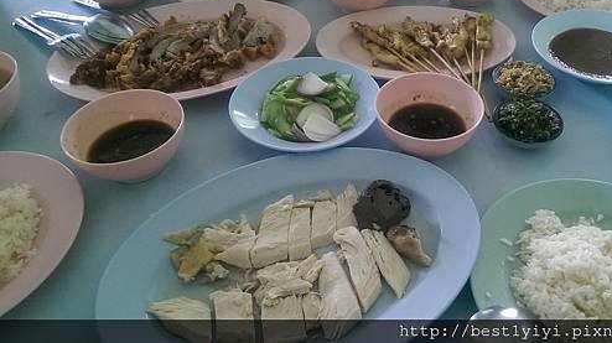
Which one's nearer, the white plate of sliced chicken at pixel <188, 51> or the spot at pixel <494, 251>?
The spot at pixel <494, 251>.
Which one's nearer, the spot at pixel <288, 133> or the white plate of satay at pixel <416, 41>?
The spot at pixel <288, 133>.
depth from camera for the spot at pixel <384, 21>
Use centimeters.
It's about 80.9 centimeters away.
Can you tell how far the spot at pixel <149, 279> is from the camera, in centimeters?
Somewhere near 53.0 centimeters.
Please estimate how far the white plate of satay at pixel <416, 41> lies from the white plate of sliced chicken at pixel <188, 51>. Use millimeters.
They're about 273 millimeters apart.
